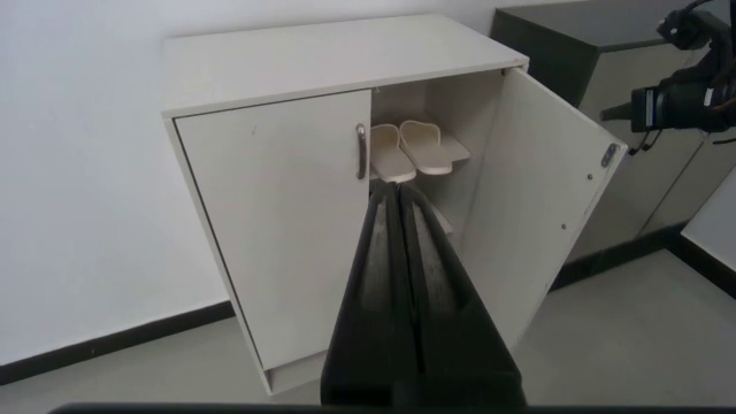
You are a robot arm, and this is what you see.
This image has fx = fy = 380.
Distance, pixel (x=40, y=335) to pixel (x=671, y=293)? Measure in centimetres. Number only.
201.7
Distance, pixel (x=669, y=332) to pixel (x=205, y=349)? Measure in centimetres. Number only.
151.3
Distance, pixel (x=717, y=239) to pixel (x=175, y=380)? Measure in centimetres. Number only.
184.7
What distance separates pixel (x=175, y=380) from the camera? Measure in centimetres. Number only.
107.9
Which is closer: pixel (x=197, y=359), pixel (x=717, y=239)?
pixel (x=197, y=359)
